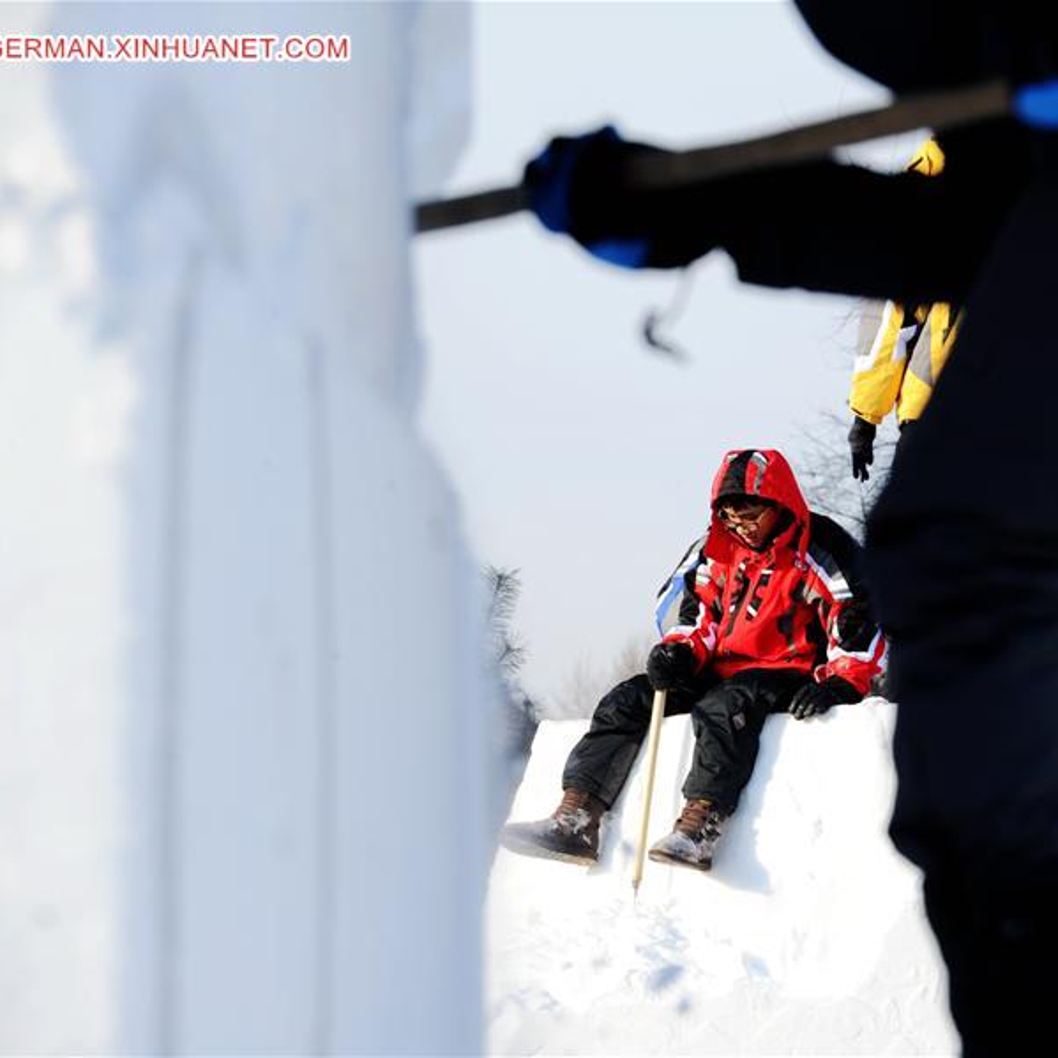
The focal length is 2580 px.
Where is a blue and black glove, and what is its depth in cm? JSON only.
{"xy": [612, 204], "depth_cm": 299.4}
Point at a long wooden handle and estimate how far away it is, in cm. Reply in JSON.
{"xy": [748, 151], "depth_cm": 291.6}
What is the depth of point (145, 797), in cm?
264.3
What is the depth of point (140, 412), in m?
2.68
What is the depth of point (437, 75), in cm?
293.6
